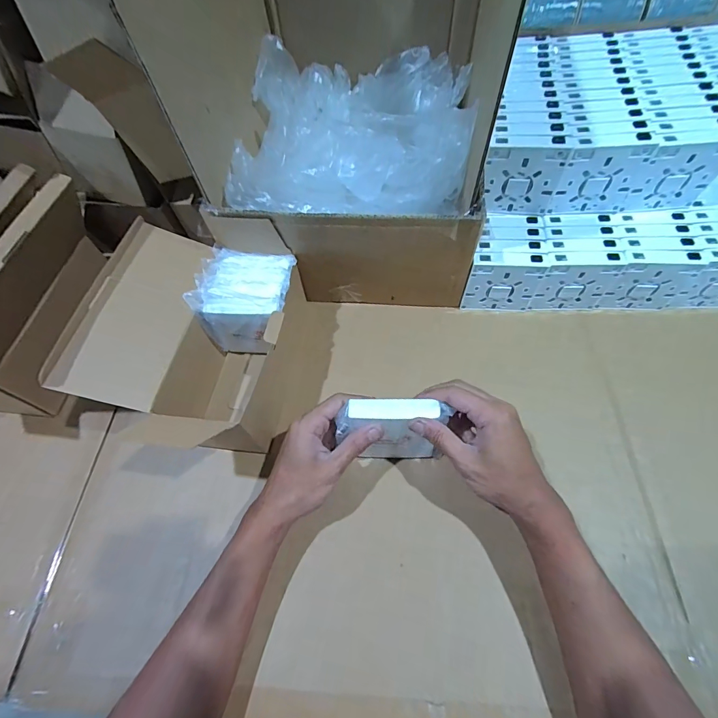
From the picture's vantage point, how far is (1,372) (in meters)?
0.389

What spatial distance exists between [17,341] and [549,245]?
1.995ft

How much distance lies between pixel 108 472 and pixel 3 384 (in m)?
0.140

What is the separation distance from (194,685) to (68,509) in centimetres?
24.1

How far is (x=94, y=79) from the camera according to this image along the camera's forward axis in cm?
35.5

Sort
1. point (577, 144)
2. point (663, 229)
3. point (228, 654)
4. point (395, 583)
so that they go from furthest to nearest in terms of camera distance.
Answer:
point (663, 229) → point (577, 144) → point (395, 583) → point (228, 654)

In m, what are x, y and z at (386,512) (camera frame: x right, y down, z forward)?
(0.029, 0.158, 0.386)

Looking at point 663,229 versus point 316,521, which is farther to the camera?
point 663,229

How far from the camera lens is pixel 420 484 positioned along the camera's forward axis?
408 millimetres

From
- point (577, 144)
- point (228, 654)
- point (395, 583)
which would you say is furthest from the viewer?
point (577, 144)

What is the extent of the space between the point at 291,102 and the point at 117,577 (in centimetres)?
55.1

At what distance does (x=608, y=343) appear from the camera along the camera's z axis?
0.474 m

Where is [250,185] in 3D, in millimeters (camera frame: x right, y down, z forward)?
(-123, -196, 421)

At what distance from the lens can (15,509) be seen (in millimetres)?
406

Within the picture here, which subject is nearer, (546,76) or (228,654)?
(228,654)

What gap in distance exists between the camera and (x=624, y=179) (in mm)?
425

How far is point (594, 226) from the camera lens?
45.6 centimetres

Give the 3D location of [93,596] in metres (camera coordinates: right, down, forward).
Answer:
(-0.257, 0.230, 0.362)

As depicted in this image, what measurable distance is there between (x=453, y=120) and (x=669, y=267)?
0.981ft

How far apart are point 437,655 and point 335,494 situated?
16.5 cm

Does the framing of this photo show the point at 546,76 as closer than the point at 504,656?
No

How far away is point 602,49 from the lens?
47.7cm

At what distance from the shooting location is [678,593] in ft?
1.119
